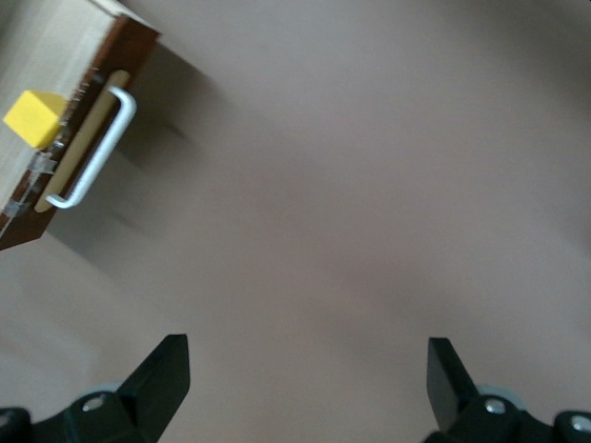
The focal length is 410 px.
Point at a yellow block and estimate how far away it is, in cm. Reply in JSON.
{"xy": [34, 119], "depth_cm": 46.0}
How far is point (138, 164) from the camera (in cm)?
63.1
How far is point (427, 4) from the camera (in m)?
0.563
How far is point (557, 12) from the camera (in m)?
0.546
